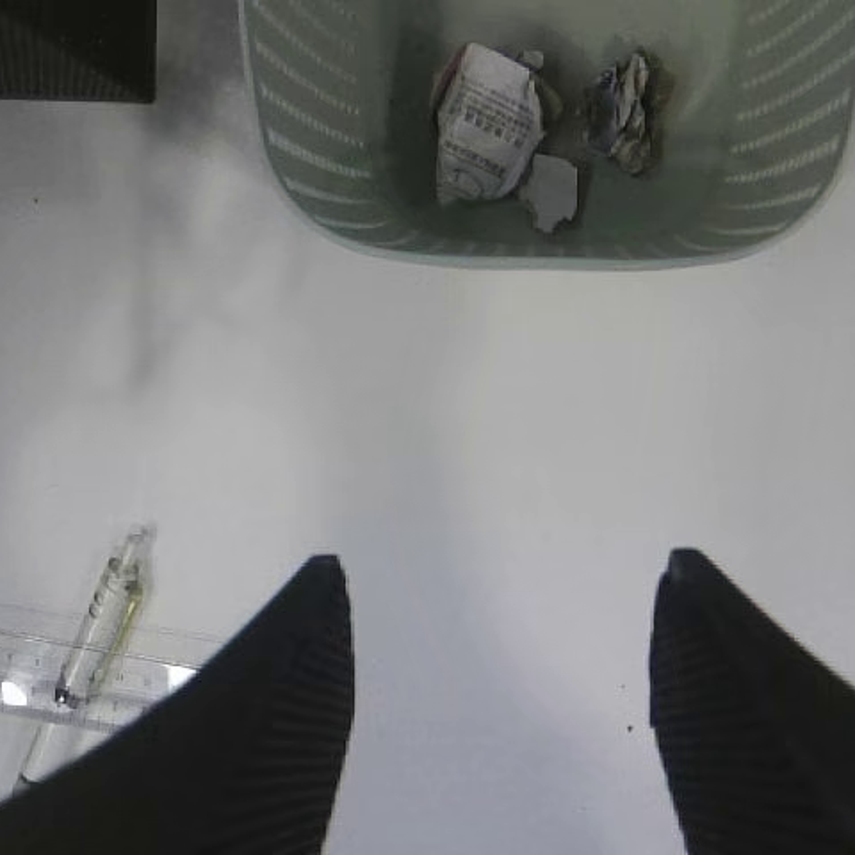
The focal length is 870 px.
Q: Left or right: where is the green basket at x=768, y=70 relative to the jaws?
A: right
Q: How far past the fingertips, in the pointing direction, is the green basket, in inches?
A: 7.6
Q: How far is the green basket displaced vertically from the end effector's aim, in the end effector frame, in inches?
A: up by 2.0
